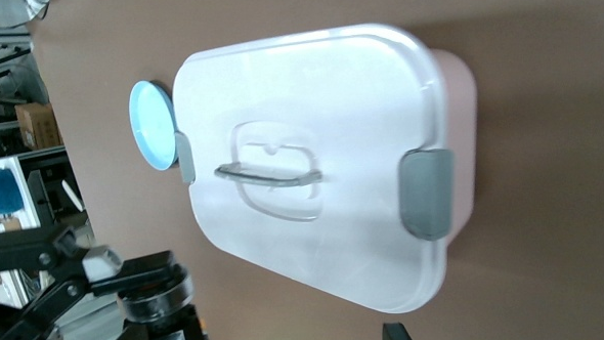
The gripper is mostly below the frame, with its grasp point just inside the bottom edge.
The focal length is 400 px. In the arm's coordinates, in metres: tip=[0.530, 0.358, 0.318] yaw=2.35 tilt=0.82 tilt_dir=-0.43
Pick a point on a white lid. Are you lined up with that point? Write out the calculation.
White lid: pixel (311, 119)
Going straight down, the gripper lands at: (446, 207)
Offset right in the image ≈ -0.121 m
Offset up in the image ≈ 0.045 m
Image right, in the arm's axes = (cos(yaw), sin(yaw)) = (cos(2.35), sin(2.35)) = (-0.703, 0.711)
Image up, in the arm's axes = (-sin(yaw), cos(yaw)) = (-0.711, -0.703)
Move = offset right × image right + offset up × image up = -0.121 × (-0.703, 0.711) + 0.045 × (-0.711, -0.703) = (0.053, -0.118) m
Target = tip + move = (0.530, 0.358) + (0.053, -0.118) = (0.583, 0.240) m
Distance to move = √(0.053² + (-0.118)²) = 0.129 m
Lined up (within 0.02 m)? 0.129 ≥ 0.02, so no
